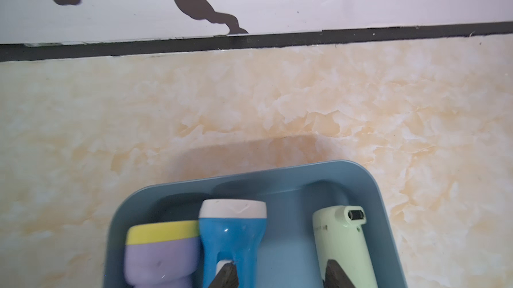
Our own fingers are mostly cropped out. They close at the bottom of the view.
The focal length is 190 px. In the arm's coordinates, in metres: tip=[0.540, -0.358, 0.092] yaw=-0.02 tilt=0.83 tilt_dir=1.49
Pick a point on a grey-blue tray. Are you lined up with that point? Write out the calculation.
Grey-blue tray: at (297, 190)
Going straight down, the gripper lands at: (271, 263)
Error right in the image ≈ 0.022 m
Error up in the image ≈ 0.055 m
Image right, in the arm's axes = (cos(yaw), sin(yaw)) = (cos(-0.02), sin(-0.02)) = (1.000, -0.020)
Image up, in the arm's axes = (-sin(yaw), cos(yaw)) = (0.020, 1.000)
Move = error right × image right + error up × image up = 0.022 × (1.000, -0.020) + 0.055 × (0.020, 1.000) = (0.023, 0.055) m
Target = tip + move = (0.540, -0.358) + (0.023, 0.055) = (0.563, -0.303) m
Distance to move = √(0.023² + 0.055²) = 0.060 m
Lined up (within 0.02 m)? 0.060 ≥ 0.02, so no
